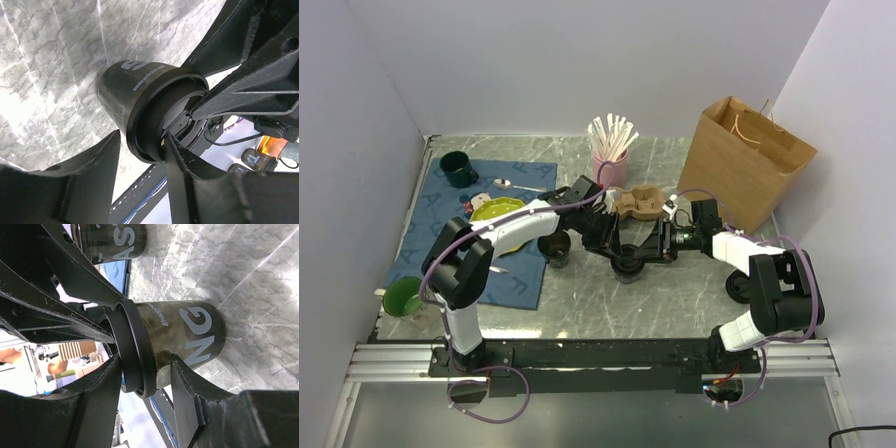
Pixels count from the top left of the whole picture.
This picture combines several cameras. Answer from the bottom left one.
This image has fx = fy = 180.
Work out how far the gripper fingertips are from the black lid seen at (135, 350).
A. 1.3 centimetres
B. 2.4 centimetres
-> B
